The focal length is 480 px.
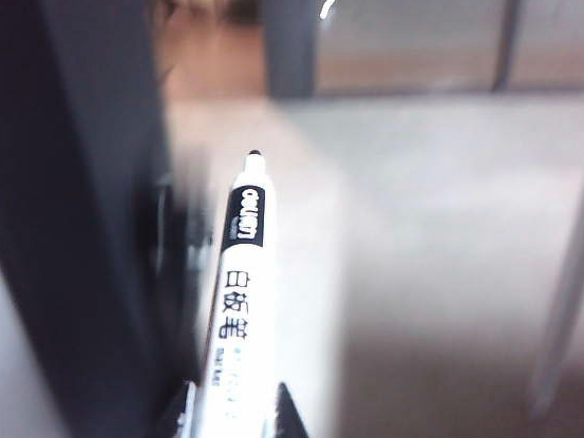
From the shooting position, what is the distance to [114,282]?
91 mm

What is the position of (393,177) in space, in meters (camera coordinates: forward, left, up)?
(2.001, -0.421, 0.172)

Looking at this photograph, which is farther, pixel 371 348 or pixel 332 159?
pixel 332 159

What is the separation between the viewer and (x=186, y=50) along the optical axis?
361.0cm

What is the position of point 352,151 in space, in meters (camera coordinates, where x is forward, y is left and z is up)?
(2.245, -0.282, 0.317)

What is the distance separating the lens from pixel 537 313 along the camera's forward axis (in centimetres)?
130.1

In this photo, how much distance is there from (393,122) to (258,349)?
2526 millimetres

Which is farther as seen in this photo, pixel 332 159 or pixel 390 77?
pixel 390 77

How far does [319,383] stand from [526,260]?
2.650 ft

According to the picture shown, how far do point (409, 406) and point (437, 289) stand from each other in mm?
421

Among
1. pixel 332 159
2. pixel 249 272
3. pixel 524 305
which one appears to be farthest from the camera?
pixel 332 159

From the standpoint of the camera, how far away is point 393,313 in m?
1.315

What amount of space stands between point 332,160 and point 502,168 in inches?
28.08

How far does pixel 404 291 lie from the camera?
139.3cm

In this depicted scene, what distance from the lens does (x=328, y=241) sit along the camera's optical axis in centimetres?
162.1

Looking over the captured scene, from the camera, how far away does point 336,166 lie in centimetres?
210.7

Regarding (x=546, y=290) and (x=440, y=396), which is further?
(x=546, y=290)

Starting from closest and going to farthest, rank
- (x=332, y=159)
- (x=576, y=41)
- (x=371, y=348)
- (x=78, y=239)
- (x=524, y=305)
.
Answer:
(x=78, y=239), (x=371, y=348), (x=524, y=305), (x=332, y=159), (x=576, y=41)

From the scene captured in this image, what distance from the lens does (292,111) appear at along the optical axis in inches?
107.48

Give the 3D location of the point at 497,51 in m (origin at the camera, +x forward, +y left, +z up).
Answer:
(2.506, -1.067, 0.871)

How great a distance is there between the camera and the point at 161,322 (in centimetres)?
10.5

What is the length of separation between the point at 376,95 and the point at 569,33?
1000mm

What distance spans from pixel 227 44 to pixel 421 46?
161.0 centimetres
